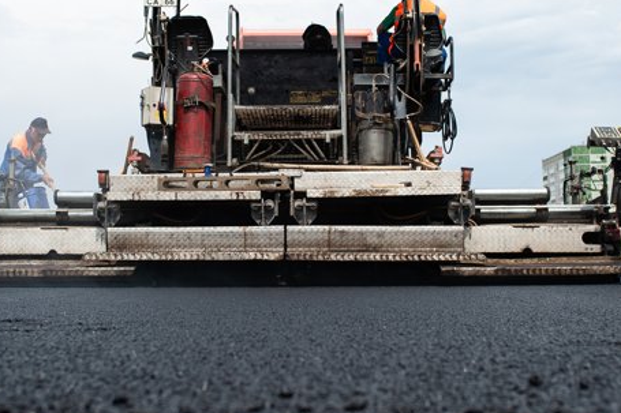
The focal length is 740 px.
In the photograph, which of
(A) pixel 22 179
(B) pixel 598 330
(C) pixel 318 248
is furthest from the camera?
(A) pixel 22 179

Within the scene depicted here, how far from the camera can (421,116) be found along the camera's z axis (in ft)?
16.9

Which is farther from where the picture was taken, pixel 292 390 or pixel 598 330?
pixel 598 330

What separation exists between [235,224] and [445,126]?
168cm

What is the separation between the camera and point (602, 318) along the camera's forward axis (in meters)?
2.17

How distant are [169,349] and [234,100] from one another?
367 centimetres

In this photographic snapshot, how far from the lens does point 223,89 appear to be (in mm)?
4946

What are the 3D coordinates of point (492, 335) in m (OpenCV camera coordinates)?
(0.41, 0.30, 1.71)

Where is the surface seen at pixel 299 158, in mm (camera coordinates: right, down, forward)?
(-74, -318, 4918)

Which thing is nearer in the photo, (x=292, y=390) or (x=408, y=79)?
(x=292, y=390)

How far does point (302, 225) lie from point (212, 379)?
124 inches

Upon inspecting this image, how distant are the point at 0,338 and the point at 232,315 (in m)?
0.78

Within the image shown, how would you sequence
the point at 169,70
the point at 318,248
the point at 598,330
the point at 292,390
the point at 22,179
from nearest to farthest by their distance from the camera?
the point at 292,390 → the point at 598,330 → the point at 318,248 → the point at 169,70 → the point at 22,179

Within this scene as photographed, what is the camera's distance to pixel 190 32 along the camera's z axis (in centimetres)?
507

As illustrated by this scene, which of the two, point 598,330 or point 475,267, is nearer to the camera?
point 598,330

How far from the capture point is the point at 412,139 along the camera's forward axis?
4969 mm

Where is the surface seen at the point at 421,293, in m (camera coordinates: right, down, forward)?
(0.50, 0.40, 3.39)

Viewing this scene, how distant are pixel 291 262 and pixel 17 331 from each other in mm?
2801

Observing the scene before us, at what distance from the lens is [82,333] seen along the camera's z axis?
1784 millimetres

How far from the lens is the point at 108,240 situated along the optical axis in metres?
4.30

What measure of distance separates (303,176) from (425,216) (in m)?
0.82

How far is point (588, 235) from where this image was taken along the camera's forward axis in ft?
15.7

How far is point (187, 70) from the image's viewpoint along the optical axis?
4.94 meters
